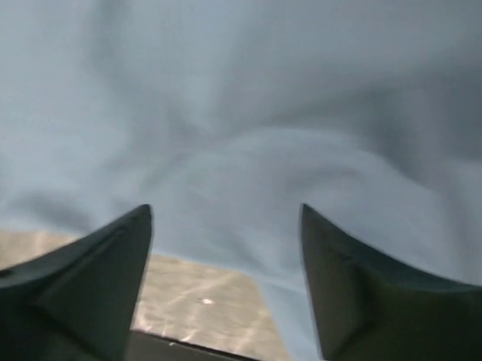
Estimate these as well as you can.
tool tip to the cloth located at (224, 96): 6.9cm.
